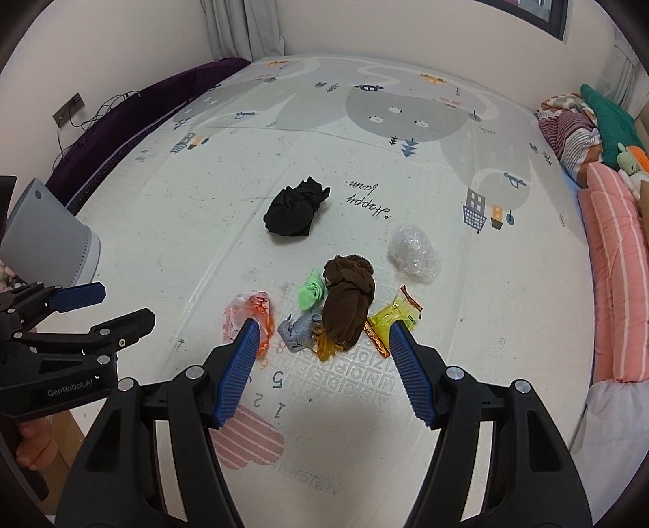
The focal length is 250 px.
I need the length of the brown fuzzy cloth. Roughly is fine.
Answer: My estimate is 13 cm.
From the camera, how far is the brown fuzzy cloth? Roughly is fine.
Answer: Approximately 32 cm.
